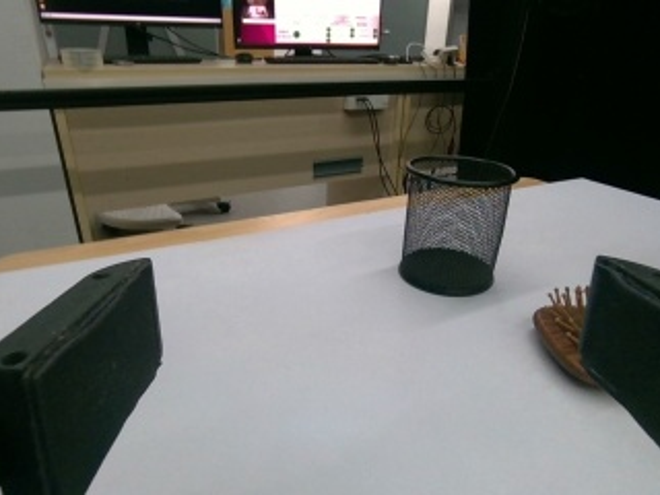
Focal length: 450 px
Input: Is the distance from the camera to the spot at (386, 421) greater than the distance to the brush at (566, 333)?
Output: no
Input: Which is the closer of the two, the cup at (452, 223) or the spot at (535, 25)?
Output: the cup at (452, 223)
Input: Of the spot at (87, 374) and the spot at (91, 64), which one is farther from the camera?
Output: the spot at (91, 64)
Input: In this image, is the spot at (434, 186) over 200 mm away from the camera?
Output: yes
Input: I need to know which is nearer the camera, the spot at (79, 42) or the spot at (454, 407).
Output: the spot at (454, 407)
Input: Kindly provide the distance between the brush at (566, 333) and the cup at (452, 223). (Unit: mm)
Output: 110 mm
